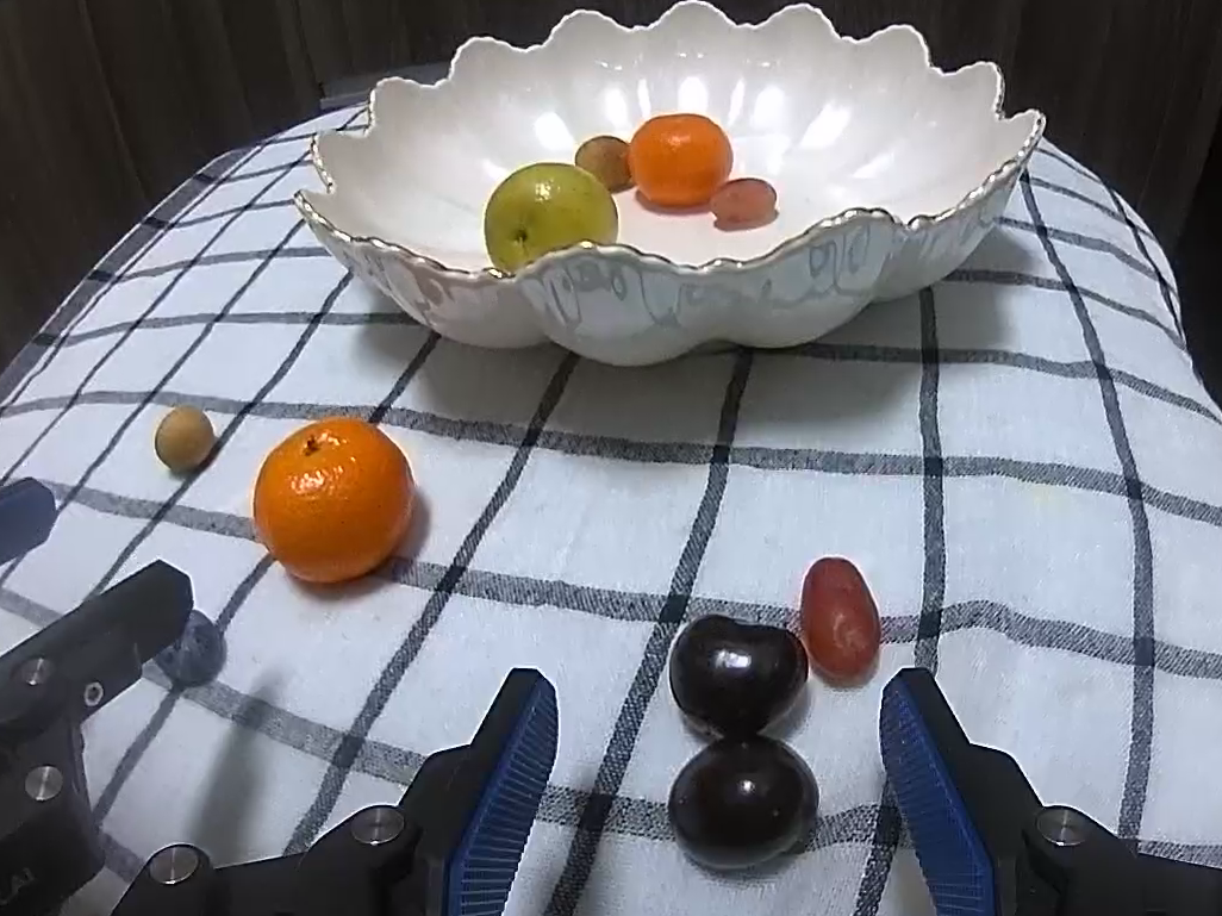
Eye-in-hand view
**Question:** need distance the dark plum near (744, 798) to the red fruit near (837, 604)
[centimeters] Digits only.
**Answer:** 5.3

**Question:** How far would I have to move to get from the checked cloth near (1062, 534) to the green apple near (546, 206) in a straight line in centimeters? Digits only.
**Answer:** 18.9

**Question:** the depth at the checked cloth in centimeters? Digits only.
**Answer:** 18.4

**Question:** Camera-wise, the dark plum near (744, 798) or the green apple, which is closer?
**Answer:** dark plum

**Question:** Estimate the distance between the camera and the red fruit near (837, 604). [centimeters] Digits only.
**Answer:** 16.2

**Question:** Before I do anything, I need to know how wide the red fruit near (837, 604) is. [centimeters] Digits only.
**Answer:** 1.8

